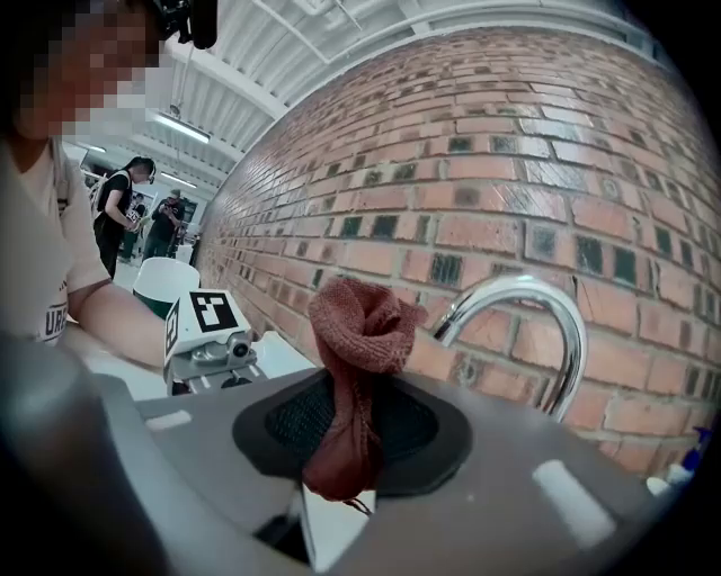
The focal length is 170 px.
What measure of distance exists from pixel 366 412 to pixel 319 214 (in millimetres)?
426

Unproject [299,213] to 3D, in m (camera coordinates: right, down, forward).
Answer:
(-0.179, -0.215, 0.469)

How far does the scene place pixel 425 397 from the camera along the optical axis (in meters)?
0.061

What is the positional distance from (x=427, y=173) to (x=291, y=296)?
0.400 m

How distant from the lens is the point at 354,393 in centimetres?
9.0

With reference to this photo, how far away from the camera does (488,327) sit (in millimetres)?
179

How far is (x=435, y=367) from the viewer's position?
0.205 metres

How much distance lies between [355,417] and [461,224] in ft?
0.864

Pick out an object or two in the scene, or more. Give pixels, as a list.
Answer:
- curved chrome faucet (523, 286)

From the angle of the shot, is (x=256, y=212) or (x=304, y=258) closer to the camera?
(x=304, y=258)

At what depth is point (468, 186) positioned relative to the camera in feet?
0.722

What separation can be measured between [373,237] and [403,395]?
10.70 inches

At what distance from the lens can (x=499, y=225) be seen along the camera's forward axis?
18.8 centimetres

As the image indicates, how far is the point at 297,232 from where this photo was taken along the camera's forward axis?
0.449 m

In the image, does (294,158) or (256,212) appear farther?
(256,212)

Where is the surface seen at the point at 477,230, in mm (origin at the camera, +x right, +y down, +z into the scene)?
(166, -78, 206)

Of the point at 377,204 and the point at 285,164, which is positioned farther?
the point at 285,164

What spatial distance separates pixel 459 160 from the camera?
232 mm
